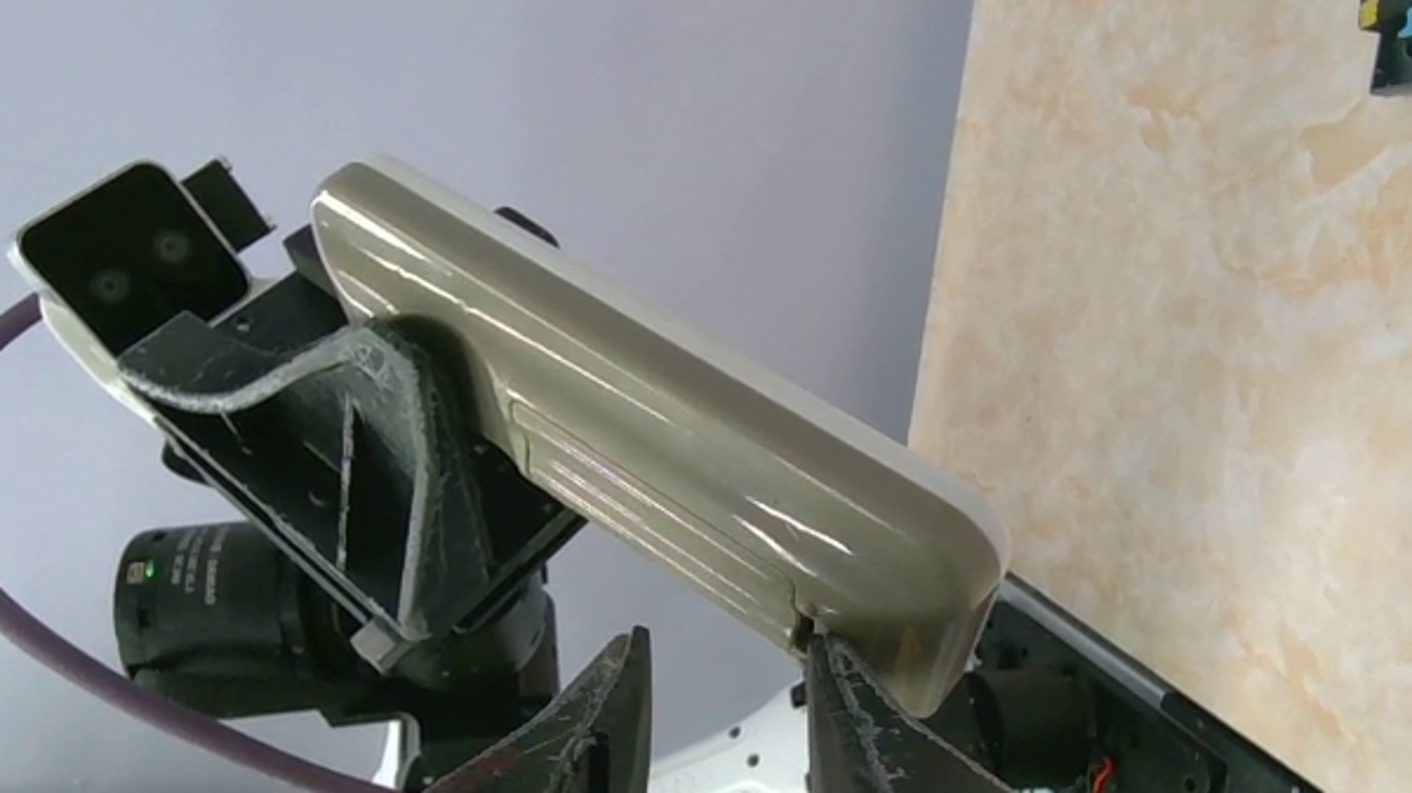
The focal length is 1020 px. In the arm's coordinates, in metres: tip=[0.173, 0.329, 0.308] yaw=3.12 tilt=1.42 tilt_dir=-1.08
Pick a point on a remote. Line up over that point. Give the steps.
Remote: at (676, 445)
Going straight down, the gripper lands: right of the picture
Error right in the picture ≈ 0.005 m, ignoring height (the point only appears left of the landing spot because of the viewpoint)
Error up in the picture ≈ 0.028 m
Picture right, in the arm's axes = (cos(yaw), sin(yaw)) = (cos(3.12), sin(3.12)) = (-1.000, 0.022)
Picture up, in the arm's axes = (-sin(yaw), cos(yaw)) = (-0.022, -1.000)
Move = error right × picture right + error up × picture up = 0.005 × (-1.000, 0.022) + 0.028 × (-0.022, -1.000) = (-0.006, -0.028) m
New position = tip + move = (0.173, 0.329) + (-0.006, -0.028) = (0.167, 0.301) m
Length of the move = √((-0.006)² + (-0.028)²) = 0.029 m
Lined up to begin with (within 0.02 m)? 0.029 ≥ 0.02, so no
